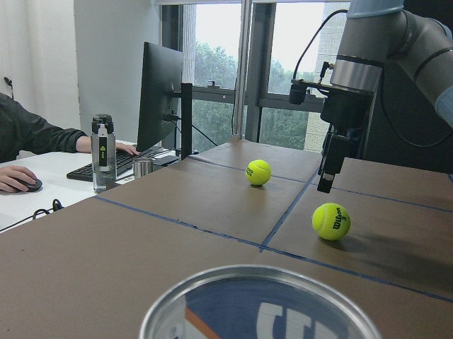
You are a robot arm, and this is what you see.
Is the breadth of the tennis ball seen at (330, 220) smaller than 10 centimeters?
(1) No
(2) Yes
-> 2
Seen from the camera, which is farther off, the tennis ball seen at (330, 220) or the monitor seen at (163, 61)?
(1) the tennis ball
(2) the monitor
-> 2
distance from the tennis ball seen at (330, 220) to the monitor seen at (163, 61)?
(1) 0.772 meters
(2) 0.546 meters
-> 1
